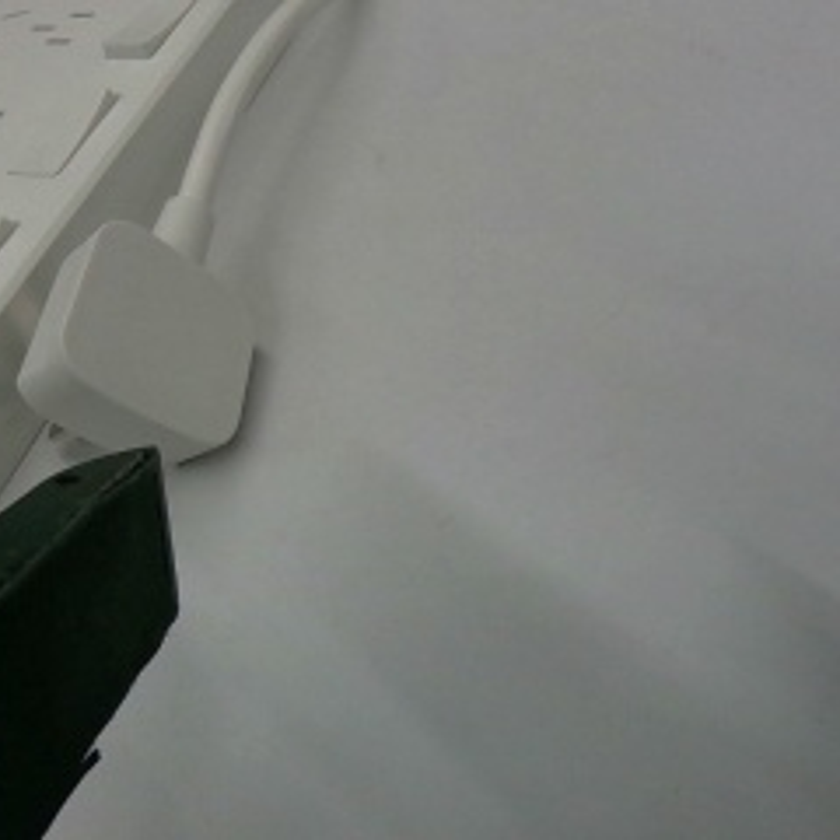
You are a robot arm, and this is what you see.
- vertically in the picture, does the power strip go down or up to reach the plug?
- Down
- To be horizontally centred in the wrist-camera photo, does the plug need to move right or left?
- Right
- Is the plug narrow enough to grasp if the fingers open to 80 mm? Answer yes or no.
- Yes
